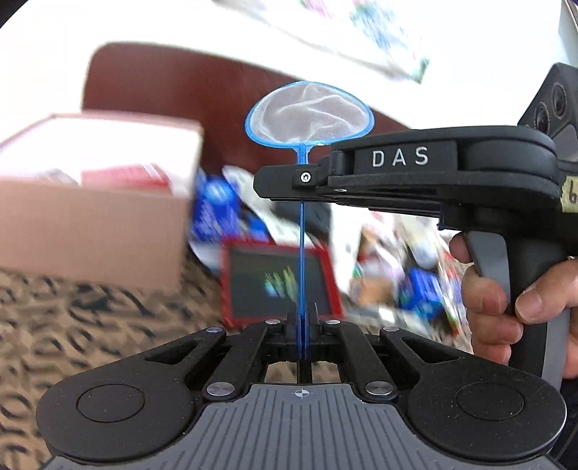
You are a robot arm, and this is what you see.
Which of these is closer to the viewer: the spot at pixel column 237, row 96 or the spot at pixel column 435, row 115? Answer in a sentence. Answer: The spot at pixel column 237, row 96 is closest.
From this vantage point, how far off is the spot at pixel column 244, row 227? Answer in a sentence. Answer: Its depth is about 335 mm.
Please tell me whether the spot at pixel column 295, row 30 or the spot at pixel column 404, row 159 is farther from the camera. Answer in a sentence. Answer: The more distant is the spot at pixel column 295, row 30.
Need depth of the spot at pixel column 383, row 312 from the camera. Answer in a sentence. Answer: The spot at pixel column 383, row 312 sits about 350 mm away.
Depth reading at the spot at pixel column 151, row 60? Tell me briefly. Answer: 301 mm from the camera.
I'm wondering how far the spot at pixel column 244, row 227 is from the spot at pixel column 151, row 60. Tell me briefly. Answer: Straight line: 317 mm.
